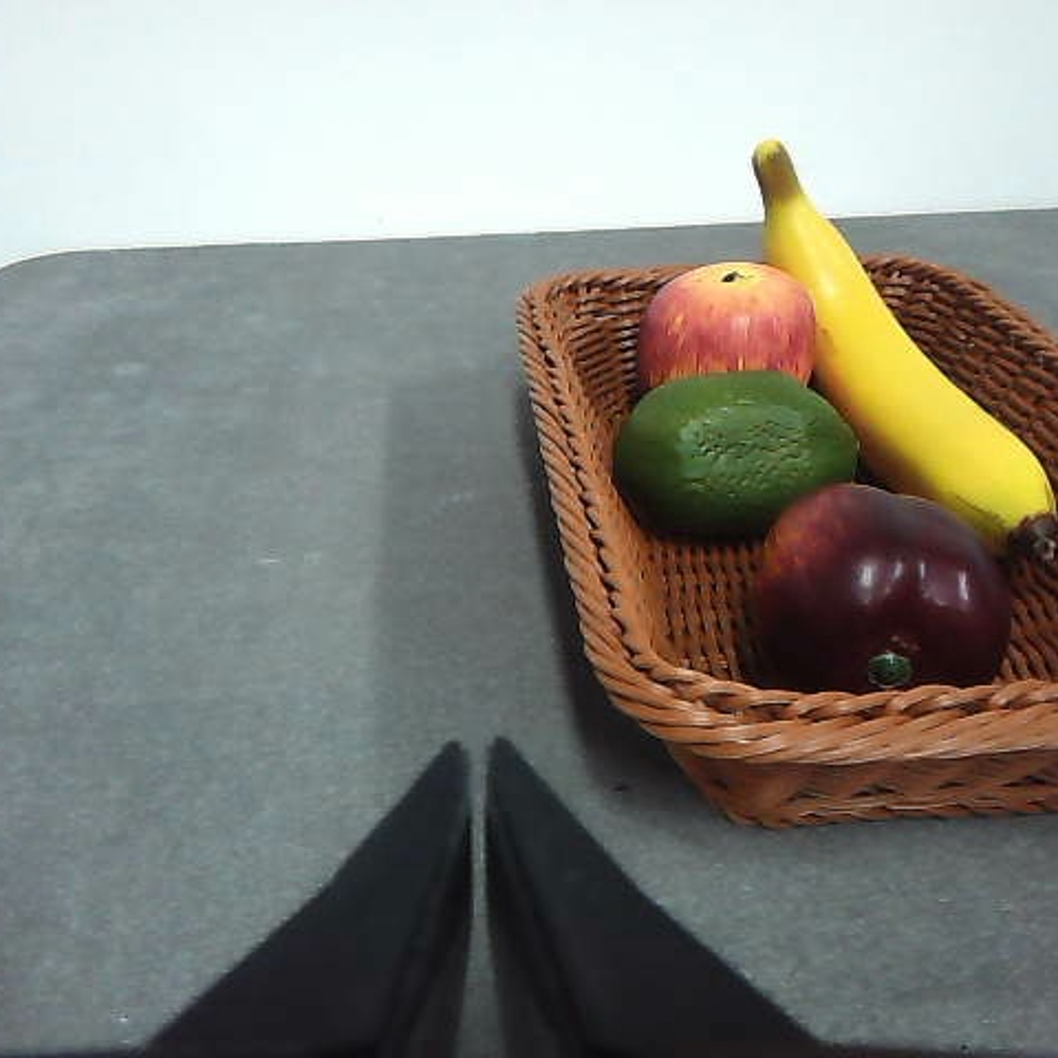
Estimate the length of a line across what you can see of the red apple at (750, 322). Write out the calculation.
Real span ≈ 6.6 cm
Endpoints: (639, 326), (815, 321)
Span in the image = √((815 - 639)² + (326 - 321)²) = 176 px
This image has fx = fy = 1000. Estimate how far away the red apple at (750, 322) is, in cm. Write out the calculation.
Depth = focal length × real span / span in the image = 1000 × 6.6 / 176 = 37.5 cm
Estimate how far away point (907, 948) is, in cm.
23.1
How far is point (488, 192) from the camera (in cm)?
68.9
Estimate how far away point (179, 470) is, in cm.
43.0
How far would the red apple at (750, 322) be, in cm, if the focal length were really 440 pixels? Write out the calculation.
Depth = focal length × real span / span in the image = 440 × 6.6 / 176 = 16.5 cm
